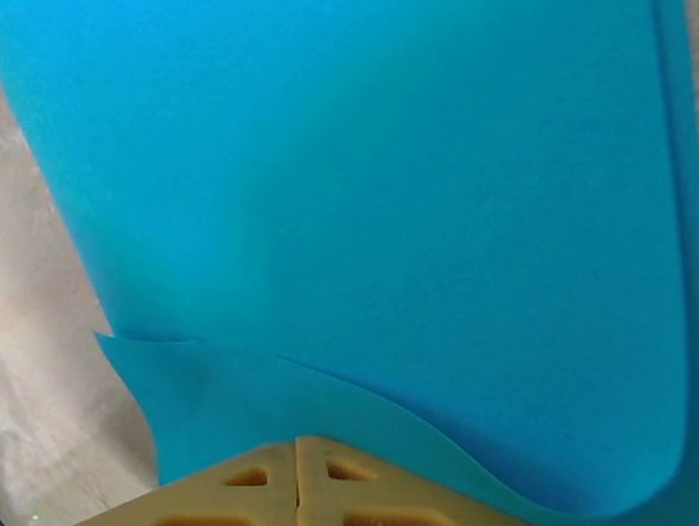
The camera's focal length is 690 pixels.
Need depth of the spot at pixel (287, 387) from the camera. 8.8cm
am i right that the spot at pixel (89, 387) is further from camera than the spot at pixel (280, 507) yes
distance the spot at pixel (176, 514) and the spot at pixel (287, 387) 2.2cm
Tell me if the spot at pixel (189, 268) is nearer to the camera than 22cm. yes
Estimate the distance between the camera and the spot at pixel (176, 514). 7.2cm
Given 4.1cm, is the spot at pixel (489, 467) nearer the camera than that? no
So how far away from us is the spot at pixel (129, 46) in this picture? 7.3cm
